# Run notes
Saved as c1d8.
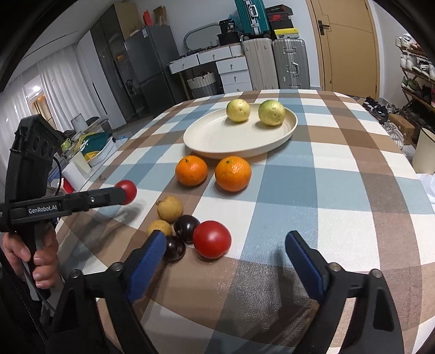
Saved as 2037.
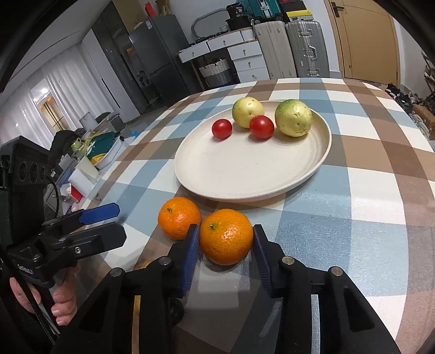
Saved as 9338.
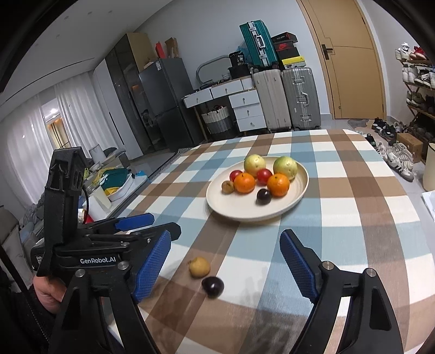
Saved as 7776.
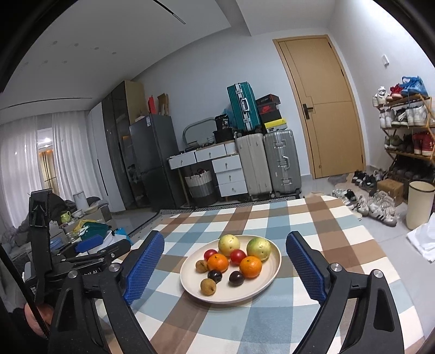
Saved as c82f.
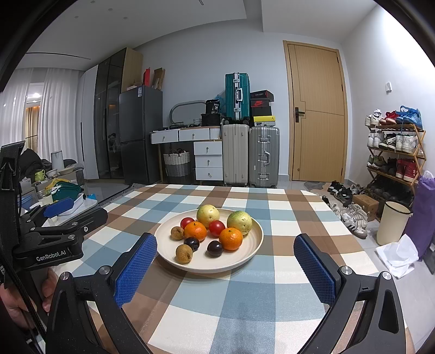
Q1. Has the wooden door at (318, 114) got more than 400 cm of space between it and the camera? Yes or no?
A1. No.

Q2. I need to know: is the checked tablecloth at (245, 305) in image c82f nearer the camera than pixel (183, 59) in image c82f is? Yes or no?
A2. Yes.

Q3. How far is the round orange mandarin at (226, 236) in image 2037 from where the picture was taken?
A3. It's about 10.2 cm away.

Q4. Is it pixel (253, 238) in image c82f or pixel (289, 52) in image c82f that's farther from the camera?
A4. Pixel (289, 52) in image c82f, it's more distant.

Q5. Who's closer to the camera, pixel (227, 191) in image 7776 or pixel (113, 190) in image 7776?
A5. Pixel (227, 191) in image 7776 is nearer.

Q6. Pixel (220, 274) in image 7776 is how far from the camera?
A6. 27.5 cm.

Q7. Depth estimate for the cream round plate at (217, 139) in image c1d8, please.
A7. It's 28.6 cm away.

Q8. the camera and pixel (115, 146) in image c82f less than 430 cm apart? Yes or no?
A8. Yes.

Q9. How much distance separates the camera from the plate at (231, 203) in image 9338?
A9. 31.3 cm or so.

